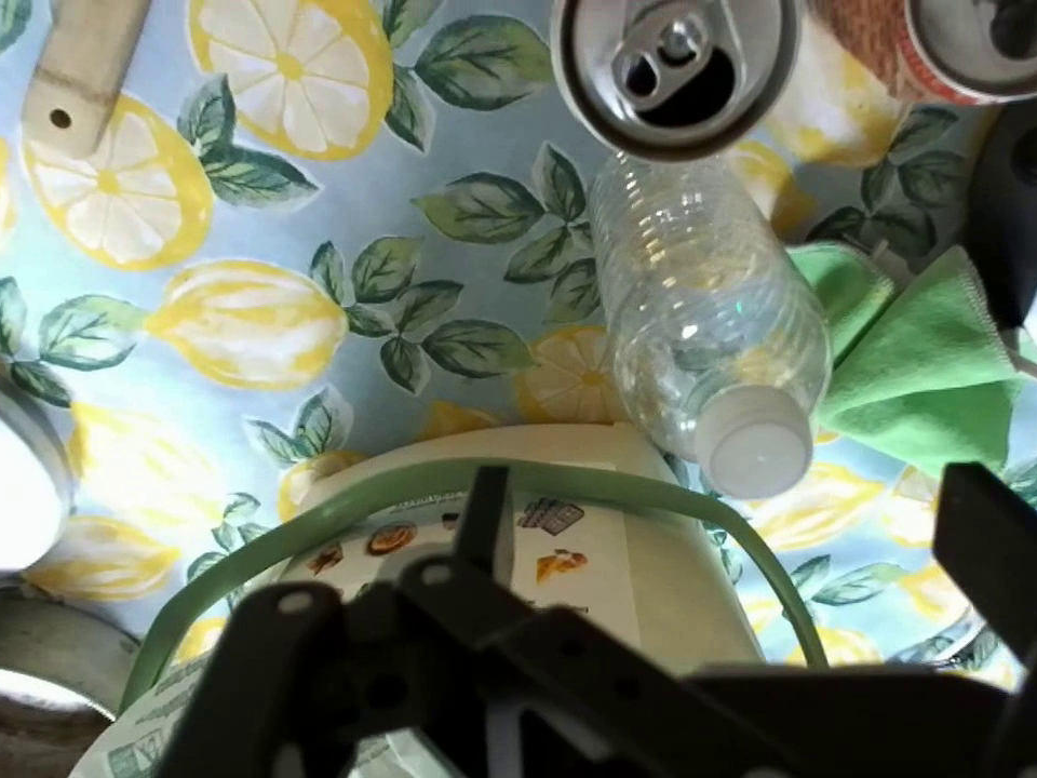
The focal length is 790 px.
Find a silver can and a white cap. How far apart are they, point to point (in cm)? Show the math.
Silver can: at (674, 66), depth ≈ 17.7 cm
White cap: at (751, 425), depth ≈ 18.7 cm
Offset in the image plane ≈ 8.3 cm
Depth offset = 18.7 − 17.7 = 1.0 cm
Total distance = √(offset in the image plane² + depth offset²) = √(8.3² + 1.0²) = 8.4 cm
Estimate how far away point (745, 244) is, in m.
0.233
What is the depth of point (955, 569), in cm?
15.3
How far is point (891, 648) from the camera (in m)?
0.532
